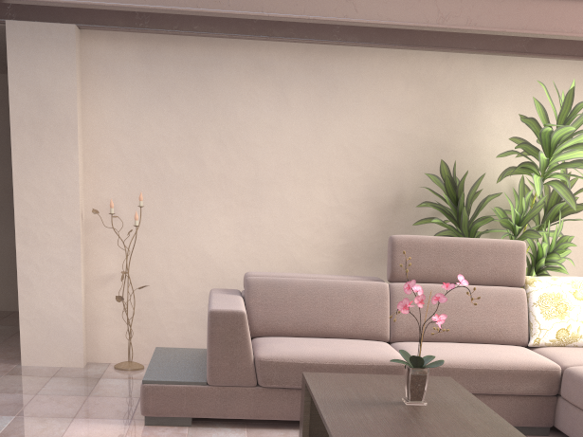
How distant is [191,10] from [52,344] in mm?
2155

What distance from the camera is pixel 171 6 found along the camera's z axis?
5055mm

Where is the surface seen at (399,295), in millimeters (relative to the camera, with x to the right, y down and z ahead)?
(601, 417, 4867)

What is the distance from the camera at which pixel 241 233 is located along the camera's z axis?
5814 mm

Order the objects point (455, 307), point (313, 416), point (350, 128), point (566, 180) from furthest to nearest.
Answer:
point (350, 128) → point (566, 180) → point (455, 307) → point (313, 416)

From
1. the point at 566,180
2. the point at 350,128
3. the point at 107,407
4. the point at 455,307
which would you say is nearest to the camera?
the point at 107,407

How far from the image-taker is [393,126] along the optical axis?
5876 mm

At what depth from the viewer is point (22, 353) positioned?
5.53 metres

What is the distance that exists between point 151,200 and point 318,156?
1.10m

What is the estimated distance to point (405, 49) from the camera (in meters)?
5.87

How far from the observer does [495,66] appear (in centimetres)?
592

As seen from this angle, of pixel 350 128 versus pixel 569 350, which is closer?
pixel 569 350

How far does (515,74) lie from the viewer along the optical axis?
233 inches

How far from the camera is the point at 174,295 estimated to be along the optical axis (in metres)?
5.79

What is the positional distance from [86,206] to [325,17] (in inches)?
74.1

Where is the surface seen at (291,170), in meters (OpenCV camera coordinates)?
(0.00, -0.29, 5.83)

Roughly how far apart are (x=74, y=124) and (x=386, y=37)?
198 cm

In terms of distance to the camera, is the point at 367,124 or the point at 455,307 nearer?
the point at 455,307

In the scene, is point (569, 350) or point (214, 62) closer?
point (569, 350)

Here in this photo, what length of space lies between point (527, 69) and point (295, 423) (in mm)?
2881

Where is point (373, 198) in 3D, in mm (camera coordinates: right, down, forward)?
(537, -116, 5876)

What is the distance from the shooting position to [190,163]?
5.78 meters

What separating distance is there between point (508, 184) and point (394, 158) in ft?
2.54
